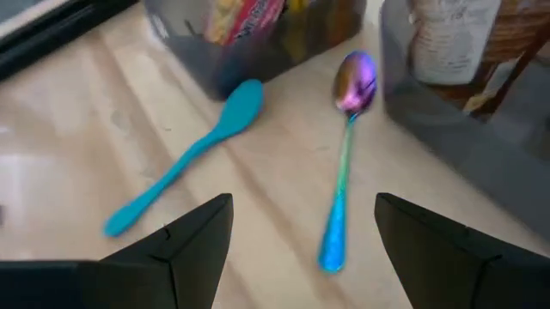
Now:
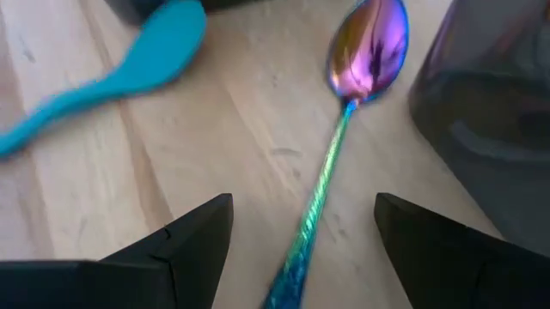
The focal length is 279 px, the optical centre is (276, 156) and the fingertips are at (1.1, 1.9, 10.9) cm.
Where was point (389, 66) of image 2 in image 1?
[369, 89]
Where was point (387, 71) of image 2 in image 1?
[368, 92]
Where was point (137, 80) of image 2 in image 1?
[229, 129]
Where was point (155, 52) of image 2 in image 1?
[238, 112]
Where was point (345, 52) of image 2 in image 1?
[341, 89]
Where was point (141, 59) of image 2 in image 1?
[231, 117]
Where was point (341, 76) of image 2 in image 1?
[341, 103]
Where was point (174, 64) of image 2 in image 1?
[249, 117]
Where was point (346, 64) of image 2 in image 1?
[343, 95]
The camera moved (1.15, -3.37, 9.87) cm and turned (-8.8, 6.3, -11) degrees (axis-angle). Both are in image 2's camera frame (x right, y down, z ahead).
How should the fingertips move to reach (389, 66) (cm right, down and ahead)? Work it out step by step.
In image 1: (369, 89)
Lens distortion: small
Corrected for the turn = (369, 89) rotated by (8.8, -6.3, 11) degrees = (355, 62)
Disparity in x = 355 - 389 = -34 px
Pixels from centre = 355 - 276 = 79 px
Depth = (focal length * move right - pixels from centre * move ahead) / disparity = (279 * 1.15 - 79 * 9.87) / (-34) = (320.85 - 779.73) / (-34) = -458.88 / (-34) = 13.5 cm
Right of the camera = (x - centre x) * depth / focal length = (389 - 276) * 13.5 / 279 = 5.5 cm
Down from the camera = (y - centre y) * depth / focal length = (66 - 156) * 13.5 / 279 = -4.4 cm
Offset = (right, down, depth) - fingertips = (5.5, -4.4, 13.5) - (1.1, 1.9, 10.9) = (4.4, -6.3, 2.6) cm
Between the fingers? no
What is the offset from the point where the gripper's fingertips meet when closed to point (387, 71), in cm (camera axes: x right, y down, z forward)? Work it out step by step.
In image 1: (368, 92)
Lens distortion: small
Corrected for the turn = (368, 92) rotated by (8.8, -6.3, 11) degrees = (353, 64)
Disparity in x = 353 - 387 = -34 px
Pixels from centre = 353 - 276 = 77 px
Depth = (focal length * move right - pixels from centre * move ahead) / disparity = (279 * 1.15 - 77 * 9.87) / (-34) = (320.85 - 759.99) / (-34) = -439.14 / (-34) = 12.9 cm
Right of the camera = (x - centre x) * depth / focal length = (387 - 276) * 12.9 / 279 = 5.1 cm
Down from the camera = (y - centre y) * depth / focal length = (71 - 156) * 12.9 / 279 = -3.9 cm
Offset = (right, down, depth) - fingertips = (5.1, -3.9, 12.9) - (1.1, 1.9, 10.9) = (4.0, -5.8, 2.0) cm
Between the fingers? no
